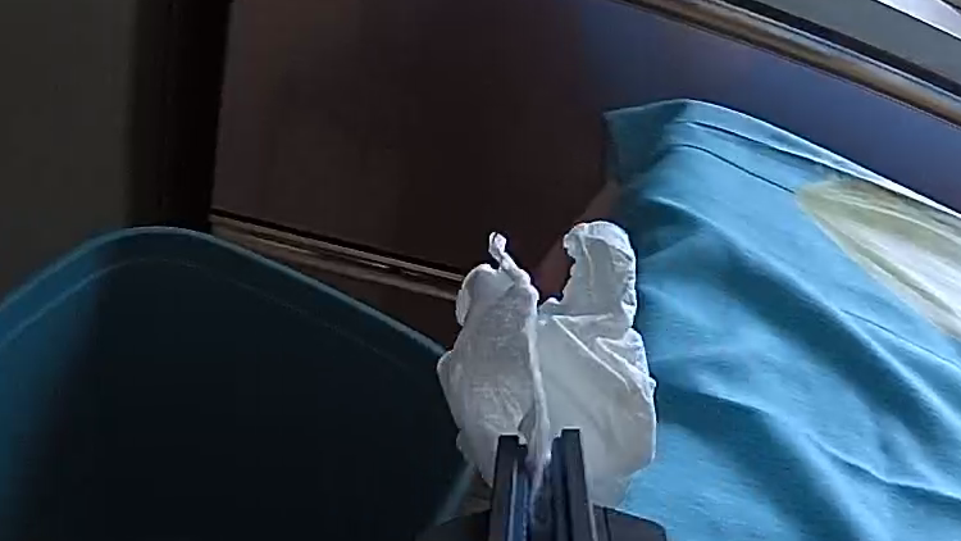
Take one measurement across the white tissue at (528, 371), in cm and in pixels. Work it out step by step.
True size ≈ 3.6 cm
Endpoints: (440, 383), (645, 357)
Size in pixels = √((645 - 440)² + (383 - 357)²) = 207 px
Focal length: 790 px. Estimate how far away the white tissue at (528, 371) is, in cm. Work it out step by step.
Depth = focal length × true size / size in pixels = 790 × 3.6 / 207 = 13.7 cm
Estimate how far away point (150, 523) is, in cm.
36.9
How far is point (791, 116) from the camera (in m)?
0.66
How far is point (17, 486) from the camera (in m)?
0.28
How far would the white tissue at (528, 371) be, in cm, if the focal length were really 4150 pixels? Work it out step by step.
Depth = focal length × true size / size in pixels = 4150 × 3.6 / 207 = 72.2 cm
